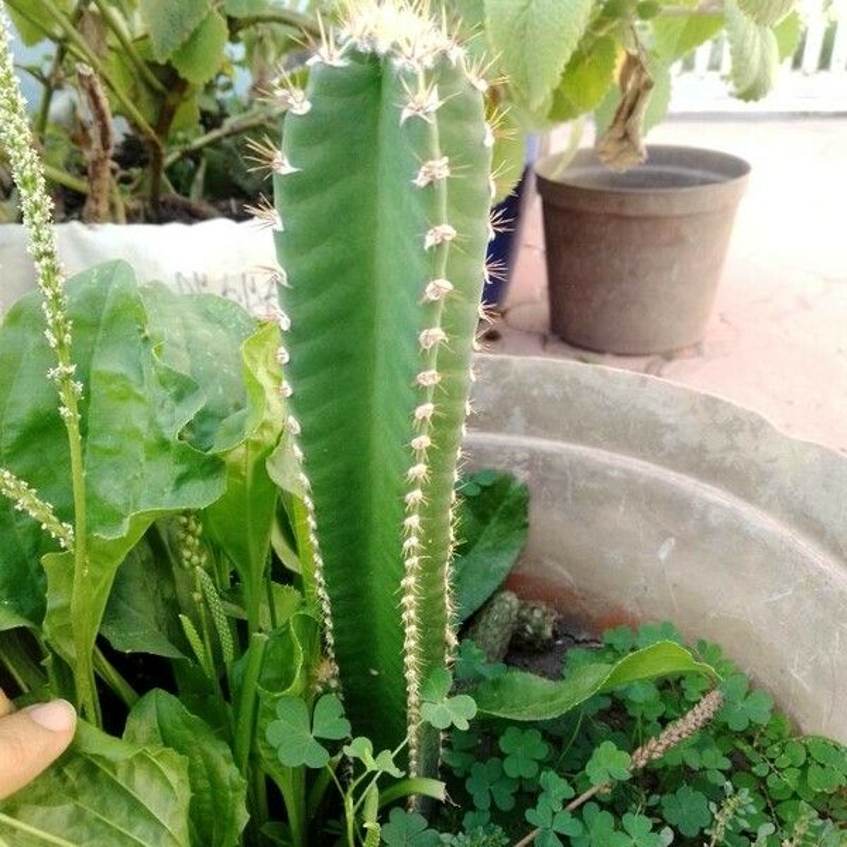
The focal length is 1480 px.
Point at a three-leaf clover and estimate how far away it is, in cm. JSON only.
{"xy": [305, 730], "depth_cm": 67.2}
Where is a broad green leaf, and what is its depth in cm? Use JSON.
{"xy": [250, 467], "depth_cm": 71.9}
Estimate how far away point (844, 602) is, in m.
0.75
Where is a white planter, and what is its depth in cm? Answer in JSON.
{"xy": [676, 520], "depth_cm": 85.7}
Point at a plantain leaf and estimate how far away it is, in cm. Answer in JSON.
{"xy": [579, 683], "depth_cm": 72.1}
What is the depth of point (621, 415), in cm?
87.7
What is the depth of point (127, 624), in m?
0.73
